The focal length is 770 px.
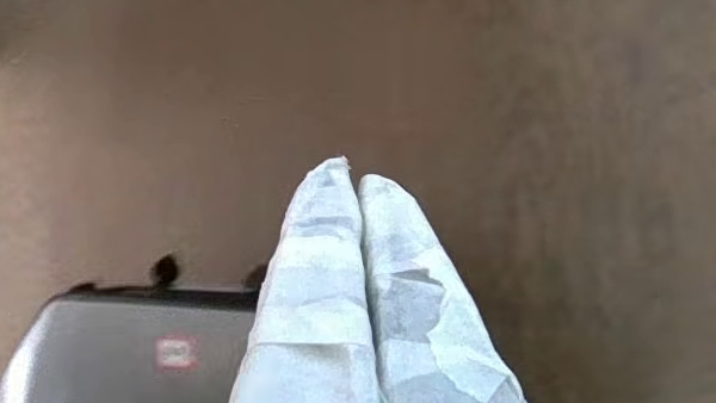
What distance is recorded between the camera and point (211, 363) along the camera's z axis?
0.54m

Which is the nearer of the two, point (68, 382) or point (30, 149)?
point (68, 382)

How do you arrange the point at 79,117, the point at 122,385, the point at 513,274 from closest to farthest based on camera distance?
the point at 122,385 < the point at 513,274 < the point at 79,117

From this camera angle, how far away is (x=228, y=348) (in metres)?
0.53

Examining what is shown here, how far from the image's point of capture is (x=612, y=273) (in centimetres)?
67.6

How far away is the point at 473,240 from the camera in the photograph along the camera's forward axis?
717 mm

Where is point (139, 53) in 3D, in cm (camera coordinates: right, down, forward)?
(-24.3, -16.5, 84.1)

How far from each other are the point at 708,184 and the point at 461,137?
20.5 cm

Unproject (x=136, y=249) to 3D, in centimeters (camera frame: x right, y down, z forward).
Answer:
(-25.3, 5.5, 85.9)

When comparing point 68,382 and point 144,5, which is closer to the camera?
point 68,382

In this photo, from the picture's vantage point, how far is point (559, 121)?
0.68 m

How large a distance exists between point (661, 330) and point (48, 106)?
0.70 meters

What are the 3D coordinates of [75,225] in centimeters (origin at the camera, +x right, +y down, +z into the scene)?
(-33.7, 2.9, 88.9)

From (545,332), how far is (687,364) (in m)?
0.12

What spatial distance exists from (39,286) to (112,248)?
0.423ft

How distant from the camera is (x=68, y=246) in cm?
89.7

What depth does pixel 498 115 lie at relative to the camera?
0.70m

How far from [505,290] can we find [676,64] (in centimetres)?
23.4

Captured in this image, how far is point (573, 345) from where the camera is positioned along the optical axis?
69.0 centimetres

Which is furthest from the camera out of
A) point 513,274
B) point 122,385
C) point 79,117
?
point 79,117

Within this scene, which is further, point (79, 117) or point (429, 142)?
point (79, 117)

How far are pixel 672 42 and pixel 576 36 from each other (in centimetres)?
7.4

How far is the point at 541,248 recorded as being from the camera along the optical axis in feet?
2.28
